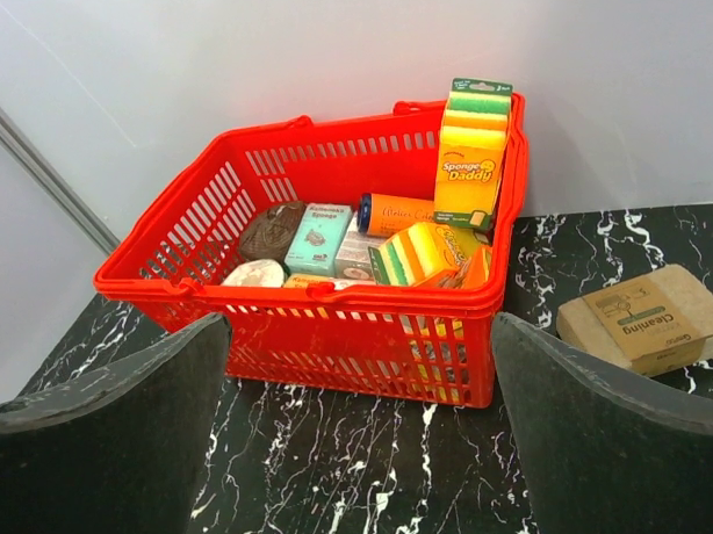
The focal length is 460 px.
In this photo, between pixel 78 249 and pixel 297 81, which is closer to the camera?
pixel 297 81

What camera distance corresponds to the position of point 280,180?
0.714m

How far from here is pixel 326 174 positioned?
676 mm

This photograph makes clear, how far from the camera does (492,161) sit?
0.504m

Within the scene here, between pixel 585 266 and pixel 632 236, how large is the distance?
85 millimetres

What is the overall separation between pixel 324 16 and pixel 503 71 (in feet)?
0.757

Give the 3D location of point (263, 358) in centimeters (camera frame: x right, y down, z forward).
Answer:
(-11.4, 11.2, 55.9)

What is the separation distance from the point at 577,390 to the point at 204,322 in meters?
0.100

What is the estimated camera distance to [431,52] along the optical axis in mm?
561

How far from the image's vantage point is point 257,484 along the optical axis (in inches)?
21.25

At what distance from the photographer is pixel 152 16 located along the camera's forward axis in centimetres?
60.8

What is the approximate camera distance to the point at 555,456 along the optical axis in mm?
99

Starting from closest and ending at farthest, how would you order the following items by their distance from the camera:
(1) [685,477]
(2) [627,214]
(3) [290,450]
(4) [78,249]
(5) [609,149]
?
(1) [685,477] < (3) [290,450] < (5) [609,149] < (2) [627,214] < (4) [78,249]

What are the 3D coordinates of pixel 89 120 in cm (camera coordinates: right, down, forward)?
(-45.0, -24.8, 77.2)

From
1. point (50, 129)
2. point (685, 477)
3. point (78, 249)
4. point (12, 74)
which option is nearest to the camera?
point (685, 477)

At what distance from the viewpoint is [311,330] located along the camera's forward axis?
460mm

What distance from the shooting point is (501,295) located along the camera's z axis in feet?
1.098

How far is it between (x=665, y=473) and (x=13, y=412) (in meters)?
0.100

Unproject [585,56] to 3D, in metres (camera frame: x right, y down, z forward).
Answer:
(0.270, -0.248, 0.524)

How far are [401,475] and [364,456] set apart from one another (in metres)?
0.050

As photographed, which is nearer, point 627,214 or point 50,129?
point 627,214

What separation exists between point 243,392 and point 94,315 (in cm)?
43.0

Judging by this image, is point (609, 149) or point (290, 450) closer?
point (290, 450)
